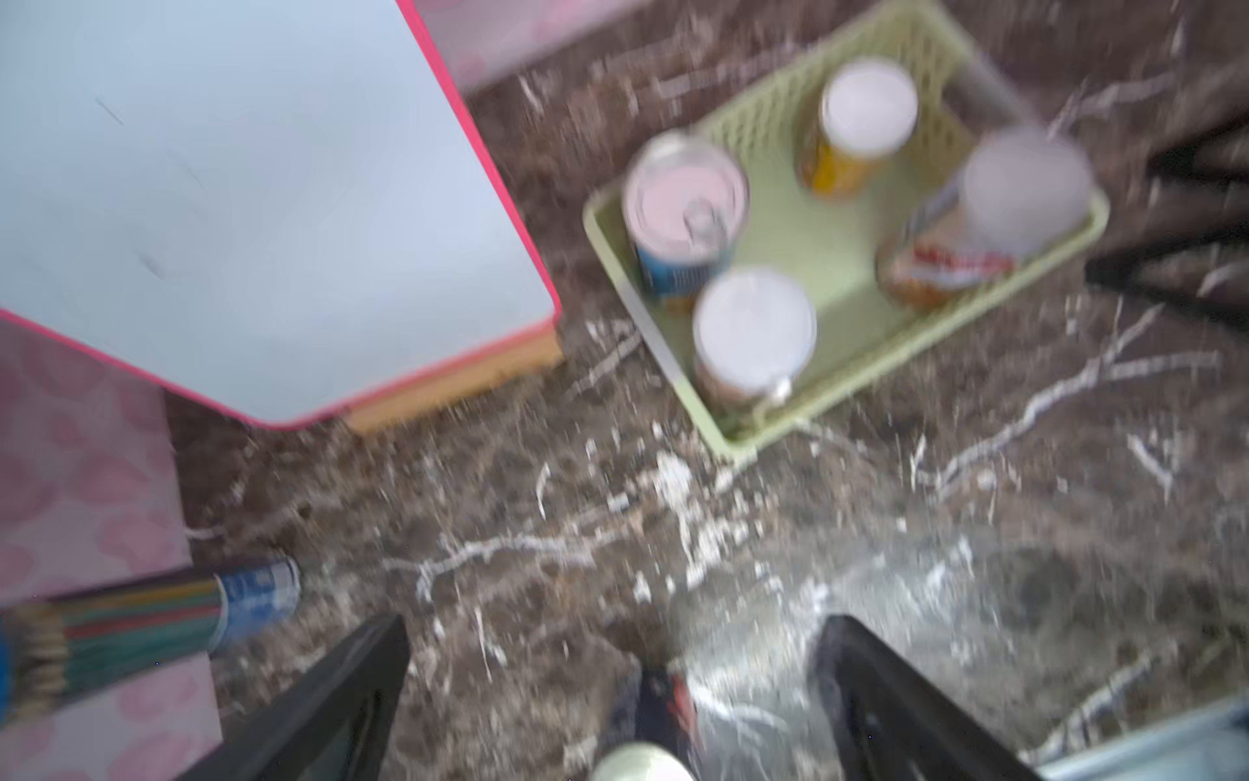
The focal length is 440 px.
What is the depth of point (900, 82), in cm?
32.4
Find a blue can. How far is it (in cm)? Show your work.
Location: (687, 188)
Edges: (622, 197), (736, 243)
Apparent size = sqrt((736 - 622)^2 + (243 - 197)^2) = 123 px
True size ≈ 8.4 cm
Distance = focal length * true size / apparent size = 440 * 8.4 / 123 = 30.0 cm
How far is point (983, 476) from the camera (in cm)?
34.8
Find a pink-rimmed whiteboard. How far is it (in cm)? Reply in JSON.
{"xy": [262, 232], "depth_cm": 23.6}
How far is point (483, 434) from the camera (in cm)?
41.2
